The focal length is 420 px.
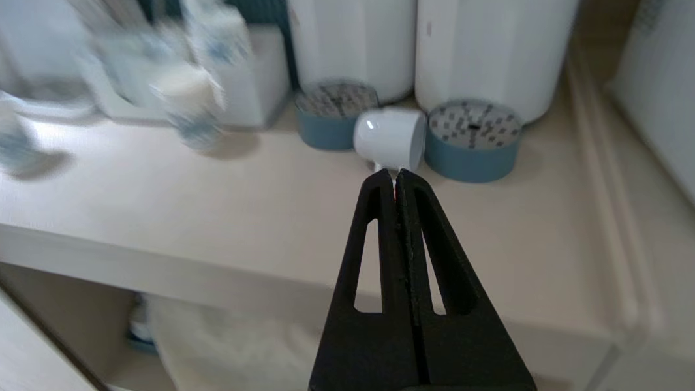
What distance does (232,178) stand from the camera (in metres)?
0.557

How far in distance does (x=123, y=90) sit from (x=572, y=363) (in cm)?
68.9

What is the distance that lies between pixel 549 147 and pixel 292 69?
0.427 m

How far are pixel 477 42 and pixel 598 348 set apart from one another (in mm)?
364

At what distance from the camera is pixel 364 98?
0.604m

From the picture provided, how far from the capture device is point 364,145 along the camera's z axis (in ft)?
1.709

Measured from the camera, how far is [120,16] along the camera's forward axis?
67.4cm

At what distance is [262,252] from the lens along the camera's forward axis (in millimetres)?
451

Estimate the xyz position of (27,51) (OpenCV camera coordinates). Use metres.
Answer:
(-0.551, -0.248, 0.749)

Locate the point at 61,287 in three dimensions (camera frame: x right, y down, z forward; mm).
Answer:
(-501, 161, 749)

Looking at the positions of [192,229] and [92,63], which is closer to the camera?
[192,229]

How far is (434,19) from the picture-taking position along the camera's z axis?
1.779ft

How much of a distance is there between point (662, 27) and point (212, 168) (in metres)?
0.595

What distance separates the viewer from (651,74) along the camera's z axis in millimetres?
532

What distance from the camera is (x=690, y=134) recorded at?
1.483ft

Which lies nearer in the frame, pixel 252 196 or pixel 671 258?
pixel 671 258

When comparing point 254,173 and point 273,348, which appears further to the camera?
point 273,348

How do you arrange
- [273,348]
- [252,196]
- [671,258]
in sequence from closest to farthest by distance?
[671,258]
[252,196]
[273,348]

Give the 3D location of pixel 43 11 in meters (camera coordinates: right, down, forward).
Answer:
(-0.477, -0.288, 0.683)

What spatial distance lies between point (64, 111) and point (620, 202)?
0.799 metres

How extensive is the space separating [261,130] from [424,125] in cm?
25.4

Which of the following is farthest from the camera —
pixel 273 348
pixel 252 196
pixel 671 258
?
pixel 273 348

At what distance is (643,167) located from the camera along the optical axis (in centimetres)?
51.3
